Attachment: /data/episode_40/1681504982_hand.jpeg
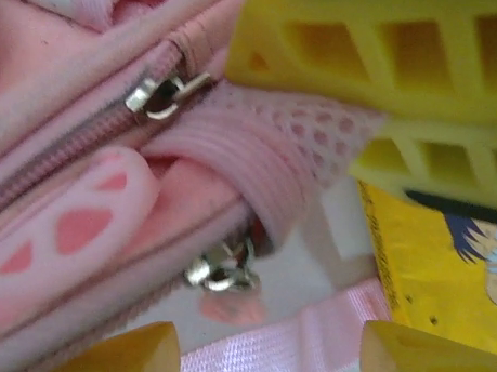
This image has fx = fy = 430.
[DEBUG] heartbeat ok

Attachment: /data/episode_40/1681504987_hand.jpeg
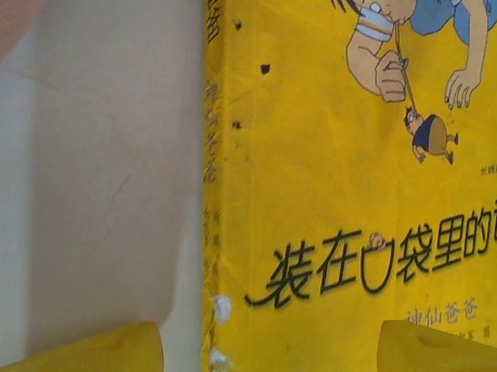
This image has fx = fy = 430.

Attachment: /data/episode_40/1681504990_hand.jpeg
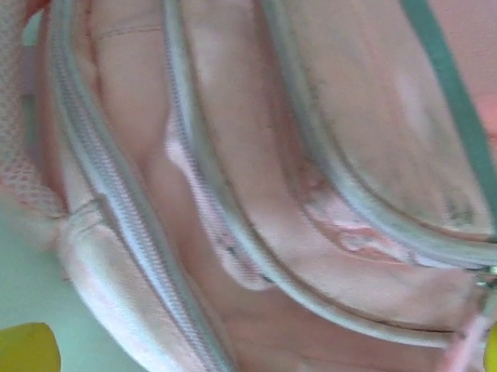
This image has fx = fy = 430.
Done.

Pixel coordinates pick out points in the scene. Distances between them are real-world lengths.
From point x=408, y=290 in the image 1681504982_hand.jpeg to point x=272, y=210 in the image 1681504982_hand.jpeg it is 11.9 centimeters.
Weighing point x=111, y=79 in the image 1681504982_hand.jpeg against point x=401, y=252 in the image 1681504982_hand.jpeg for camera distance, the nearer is point x=111, y=79 in the image 1681504982_hand.jpeg.
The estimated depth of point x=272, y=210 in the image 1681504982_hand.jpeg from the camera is 6.2 centimeters.
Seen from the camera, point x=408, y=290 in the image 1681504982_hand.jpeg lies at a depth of 15.9 centimeters.
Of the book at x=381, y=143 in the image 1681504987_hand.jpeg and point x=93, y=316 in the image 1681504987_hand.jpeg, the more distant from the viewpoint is the book at x=381, y=143 in the image 1681504987_hand.jpeg.
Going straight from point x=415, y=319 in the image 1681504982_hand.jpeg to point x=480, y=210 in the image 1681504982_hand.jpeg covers 10.7 centimeters.
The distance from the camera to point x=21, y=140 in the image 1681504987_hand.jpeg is 8.5 centimeters.
